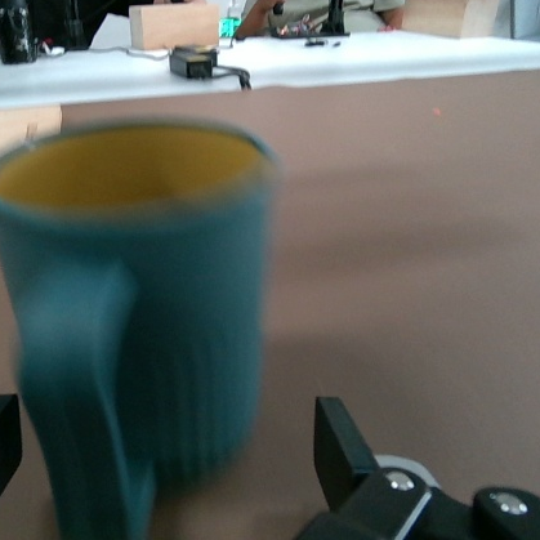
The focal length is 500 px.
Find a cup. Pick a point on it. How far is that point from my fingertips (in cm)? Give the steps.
Where the fingertips would meet: at (167, 424), depth ≈ 16.4 cm
Cup: at (130, 224), depth ≈ 10.3 cm
Ahead = object depth - fingertip depth = 10.3 - 16.4 = -6.1 cm
Right of the fingertips ≈ -0.4 cm
Down from the fingertips ≈ -6.5 cm
Distance = sqrt(ahead^2 + right^2 + down^2) = sqrt((-6.1)^2 + (-0.4)^2 + (-6.5)^2) = 8.9 cm
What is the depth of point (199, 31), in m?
1.174
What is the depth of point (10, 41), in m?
0.996
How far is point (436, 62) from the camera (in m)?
0.904
